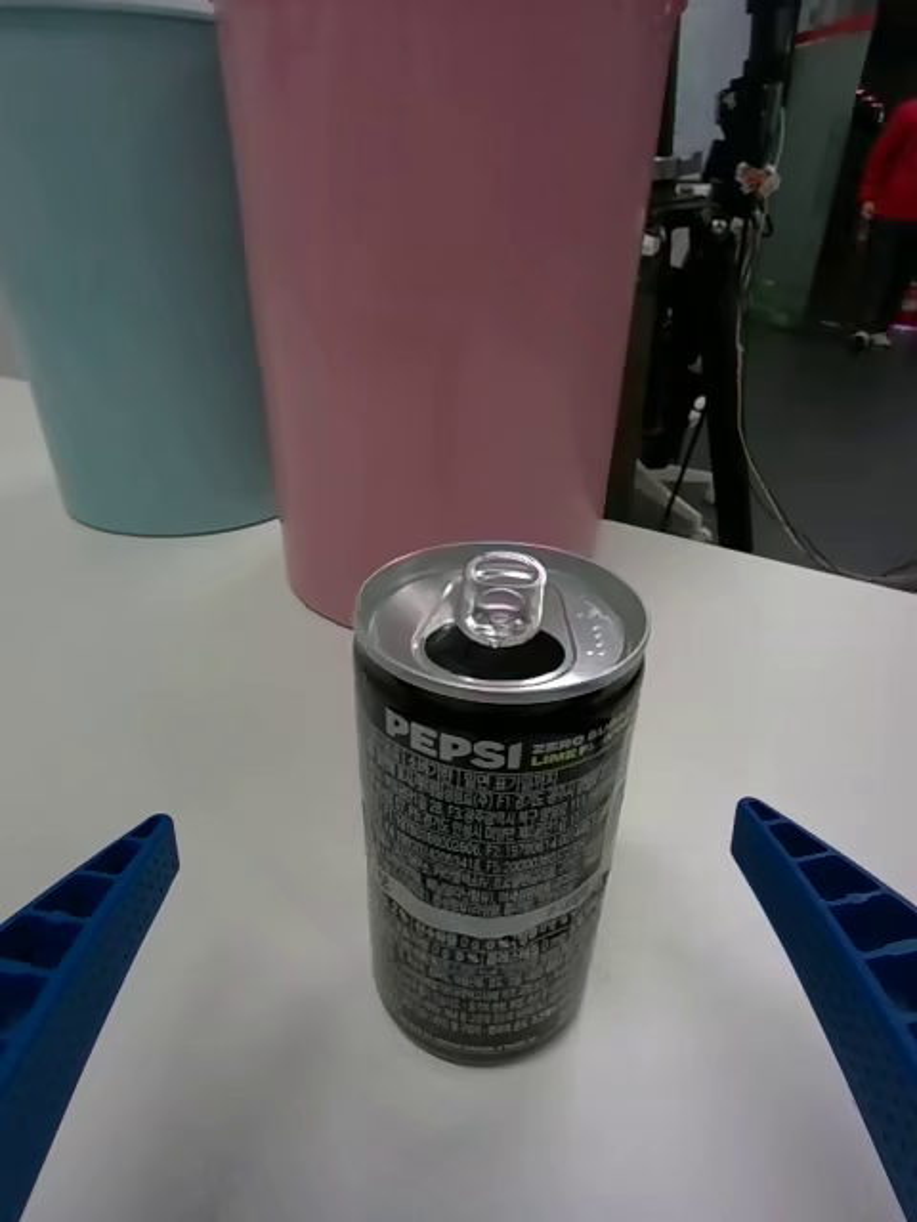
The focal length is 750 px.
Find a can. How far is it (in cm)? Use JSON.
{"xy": [497, 802], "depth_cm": 12.2}
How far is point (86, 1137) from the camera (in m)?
0.149
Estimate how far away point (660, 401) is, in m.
0.802
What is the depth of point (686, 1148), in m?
0.150
